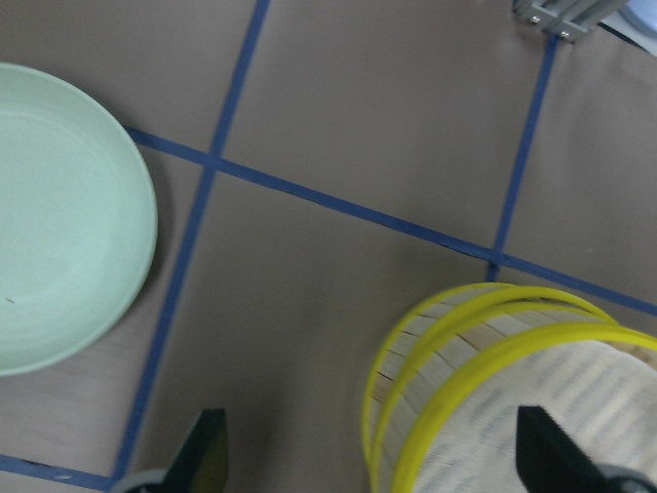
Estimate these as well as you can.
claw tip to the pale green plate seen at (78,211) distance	273 mm
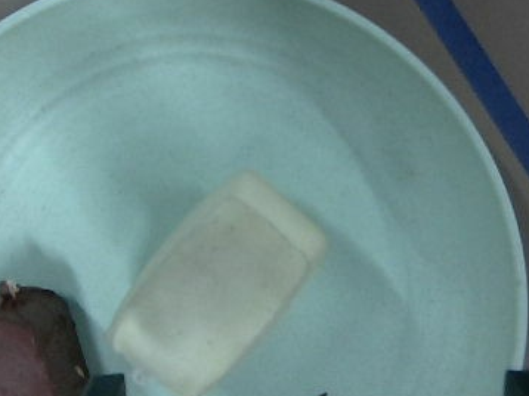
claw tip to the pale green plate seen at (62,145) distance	112 mm
